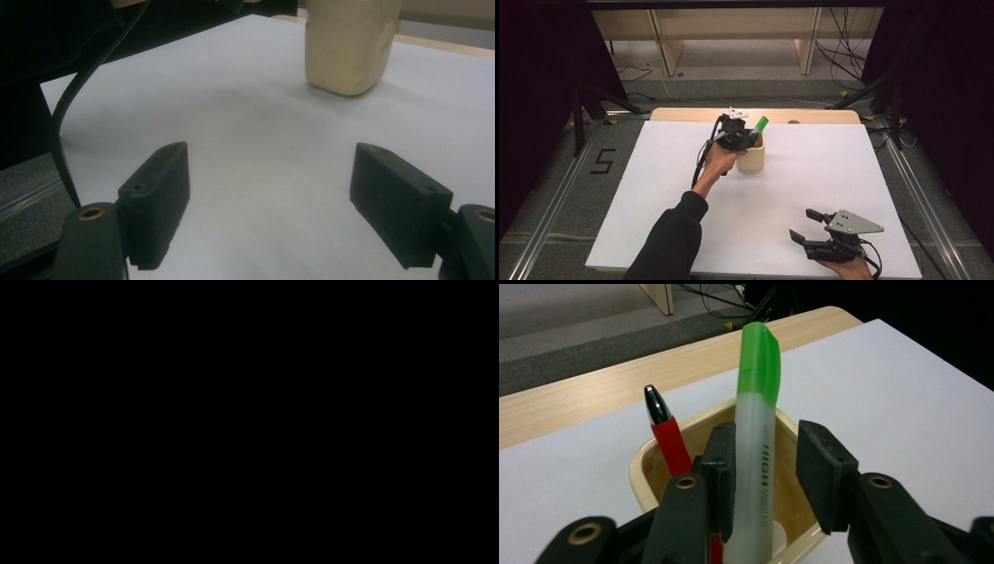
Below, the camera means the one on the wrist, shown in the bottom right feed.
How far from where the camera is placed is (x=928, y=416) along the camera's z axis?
0.311m

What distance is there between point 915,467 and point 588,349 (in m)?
1.579

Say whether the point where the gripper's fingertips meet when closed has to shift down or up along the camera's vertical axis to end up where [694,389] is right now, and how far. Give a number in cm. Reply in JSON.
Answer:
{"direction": "up", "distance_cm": 4.9}

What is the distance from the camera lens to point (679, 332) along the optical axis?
5.030 feet

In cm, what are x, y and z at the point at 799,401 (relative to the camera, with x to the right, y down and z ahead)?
(6.4, -2.8, 30.6)

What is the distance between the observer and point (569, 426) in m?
0.253

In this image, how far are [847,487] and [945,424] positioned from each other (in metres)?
0.316

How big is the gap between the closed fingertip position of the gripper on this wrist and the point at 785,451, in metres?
0.027

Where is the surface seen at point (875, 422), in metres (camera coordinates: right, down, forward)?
(0.152, -0.002, 0.298)

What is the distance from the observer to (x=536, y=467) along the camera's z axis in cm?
22.4

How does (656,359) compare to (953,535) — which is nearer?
(953,535)

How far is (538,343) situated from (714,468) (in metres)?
1.756

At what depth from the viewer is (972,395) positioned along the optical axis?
1.127ft

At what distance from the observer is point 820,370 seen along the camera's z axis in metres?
0.346

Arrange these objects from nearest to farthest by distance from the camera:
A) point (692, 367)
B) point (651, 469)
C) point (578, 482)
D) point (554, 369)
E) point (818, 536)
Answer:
point (818, 536) < point (651, 469) < point (578, 482) < point (692, 367) < point (554, 369)

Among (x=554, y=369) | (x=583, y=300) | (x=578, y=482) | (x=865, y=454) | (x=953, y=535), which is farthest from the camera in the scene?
(x=583, y=300)

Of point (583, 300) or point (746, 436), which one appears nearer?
point (746, 436)

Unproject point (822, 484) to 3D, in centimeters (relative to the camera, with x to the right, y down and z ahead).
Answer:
(2.4, 1.8, 7.8)

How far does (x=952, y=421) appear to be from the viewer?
0.311 meters

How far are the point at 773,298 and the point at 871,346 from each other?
1.112m

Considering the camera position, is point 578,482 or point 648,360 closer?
point 578,482

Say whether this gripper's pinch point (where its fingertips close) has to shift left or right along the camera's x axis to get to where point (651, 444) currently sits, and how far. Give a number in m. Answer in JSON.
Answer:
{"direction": "left", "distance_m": 0.055}

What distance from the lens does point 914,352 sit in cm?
39.4

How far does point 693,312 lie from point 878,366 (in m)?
1.571

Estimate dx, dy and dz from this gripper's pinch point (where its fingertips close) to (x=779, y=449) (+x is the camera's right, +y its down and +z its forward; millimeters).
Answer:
(9, 7, 29)

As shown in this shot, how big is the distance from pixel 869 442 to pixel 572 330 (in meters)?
1.731

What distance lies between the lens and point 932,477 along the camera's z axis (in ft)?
0.847
